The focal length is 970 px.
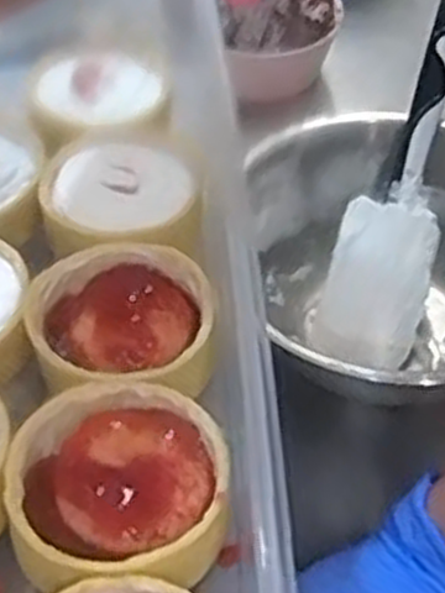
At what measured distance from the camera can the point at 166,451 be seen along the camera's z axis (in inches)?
12.93

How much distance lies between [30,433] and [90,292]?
7.7cm

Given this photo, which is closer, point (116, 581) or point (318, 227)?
point (116, 581)

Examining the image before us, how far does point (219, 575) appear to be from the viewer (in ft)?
1.051

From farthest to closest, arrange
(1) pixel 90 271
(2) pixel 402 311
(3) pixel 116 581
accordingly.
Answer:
(2) pixel 402 311, (1) pixel 90 271, (3) pixel 116 581

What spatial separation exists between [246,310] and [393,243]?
0.178 metres

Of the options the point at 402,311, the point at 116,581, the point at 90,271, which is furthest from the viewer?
the point at 402,311

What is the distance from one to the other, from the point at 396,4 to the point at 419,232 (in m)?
0.309

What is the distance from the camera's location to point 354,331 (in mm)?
463

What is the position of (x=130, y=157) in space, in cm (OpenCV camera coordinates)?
(-3.9, -5.9, 41.2)

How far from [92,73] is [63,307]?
131mm

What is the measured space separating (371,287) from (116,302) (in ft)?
0.464

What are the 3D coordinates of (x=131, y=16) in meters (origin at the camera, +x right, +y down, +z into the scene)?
(-0.044, -0.133, 0.453)

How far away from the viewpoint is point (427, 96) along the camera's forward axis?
0.484 m

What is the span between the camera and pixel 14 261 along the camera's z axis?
379mm

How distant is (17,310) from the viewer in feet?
1.186

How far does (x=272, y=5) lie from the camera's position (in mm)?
622

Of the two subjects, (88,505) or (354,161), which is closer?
(88,505)

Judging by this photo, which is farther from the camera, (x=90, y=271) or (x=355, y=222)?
(x=355, y=222)

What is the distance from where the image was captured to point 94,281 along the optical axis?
38.6cm

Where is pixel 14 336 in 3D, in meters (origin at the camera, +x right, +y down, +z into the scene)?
(-0.074, 0.014, 0.357)

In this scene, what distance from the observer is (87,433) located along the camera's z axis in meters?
0.331

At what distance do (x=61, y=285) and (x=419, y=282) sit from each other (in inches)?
7.15
